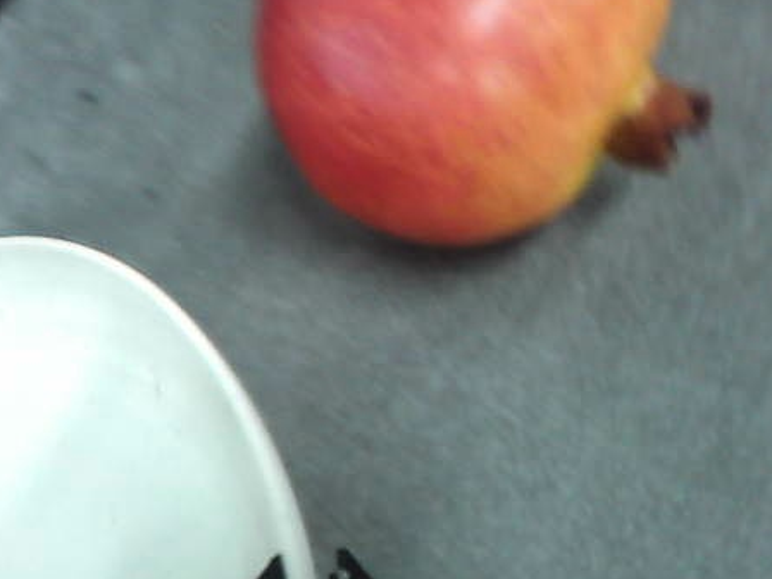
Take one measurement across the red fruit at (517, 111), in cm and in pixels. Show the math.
Physical span ≈ 8.1 cm
Endpoints: (271, 111), (707, 111)
Span in pixels = 707 - 271 = 436 px
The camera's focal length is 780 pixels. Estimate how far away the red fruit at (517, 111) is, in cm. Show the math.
Distance from the camera = focal length × physical span / span in pixels = 780 × 8.1 / 436 = 14.5 cm
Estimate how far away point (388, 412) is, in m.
0.180
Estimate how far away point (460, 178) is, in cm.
14.1
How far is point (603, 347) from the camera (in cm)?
16.9
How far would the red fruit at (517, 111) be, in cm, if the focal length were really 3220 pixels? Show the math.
Distance from the camera = focal length × physical span / span in pixels = 3220 × 8.1 / 436 = 59.8 cm
